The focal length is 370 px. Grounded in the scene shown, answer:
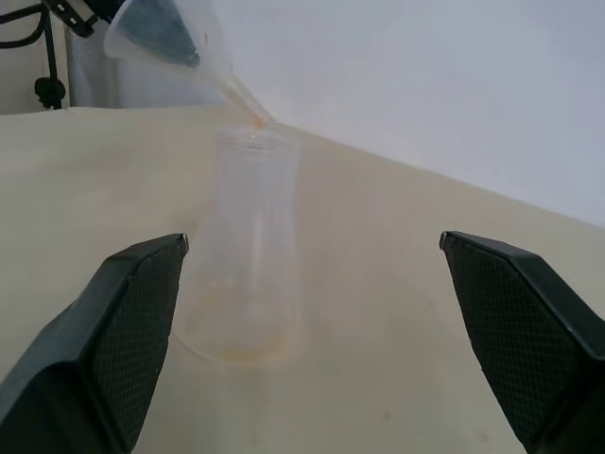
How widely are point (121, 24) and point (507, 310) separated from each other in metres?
0.193

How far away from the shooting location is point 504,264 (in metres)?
0.073

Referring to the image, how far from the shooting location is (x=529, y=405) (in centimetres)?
6.7

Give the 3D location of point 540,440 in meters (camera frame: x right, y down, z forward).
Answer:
(0.043, 0.038, 0.065)

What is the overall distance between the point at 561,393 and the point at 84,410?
0.077 meters

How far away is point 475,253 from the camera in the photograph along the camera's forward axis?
84mm

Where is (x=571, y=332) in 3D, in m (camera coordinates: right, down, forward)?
(0.044, 0.017, 0.058)

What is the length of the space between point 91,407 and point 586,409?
0.077 metres

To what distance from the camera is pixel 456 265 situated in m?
0.094

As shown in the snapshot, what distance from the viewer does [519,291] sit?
0.068m

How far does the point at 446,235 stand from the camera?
0.324ft

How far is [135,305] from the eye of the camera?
69mm

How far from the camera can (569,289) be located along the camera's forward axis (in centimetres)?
6.6

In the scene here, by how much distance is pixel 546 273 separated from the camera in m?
0.069

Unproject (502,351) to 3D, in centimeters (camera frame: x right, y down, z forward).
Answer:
(4.1, 2.5, 7.4)

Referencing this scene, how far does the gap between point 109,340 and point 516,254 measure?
77 millimetres
